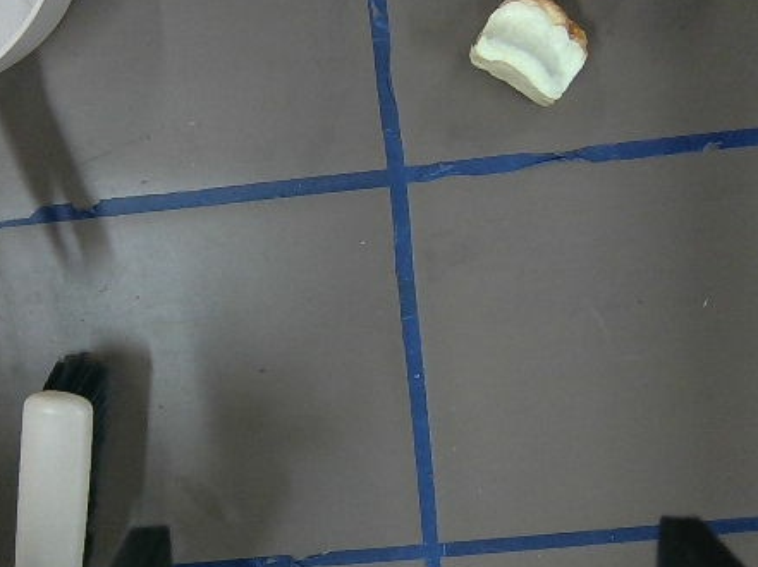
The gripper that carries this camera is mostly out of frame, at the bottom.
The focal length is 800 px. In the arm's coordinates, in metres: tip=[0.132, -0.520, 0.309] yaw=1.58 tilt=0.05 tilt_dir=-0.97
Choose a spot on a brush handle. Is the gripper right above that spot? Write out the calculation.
Brush handle: pixel (57, 423)
Going straight down, the gripper lands at: (391, 277)
Error right in the picture ≈ -0.184 m
Error up in the picture ≈ -0.069 m
Picture right, in the arm's axes = (cos(yaw), sin(yaw)) = (cos(1.58), sin(1.58)) = (-0.009, 1.000)
Picture up, in the arm's axes = (-sin(yaw), cos(yaw)) = (-1.000, -0.009)
Move = error right × picture right + error up × picture up = -0.184 × (-0.009, 1.000) + (-0.069) × (-1.000, -0.009) = (0.071, -0.183) m
New position = tip + move = (0.132, -0.520) + (0.071, -0.183) = (0.203, -0.703) m
Distance to move = √(0.071² + (-0.183)²) = 0.196 m
Lined up (within 0.02 m)? 0.196 ≥ 0.02, so no
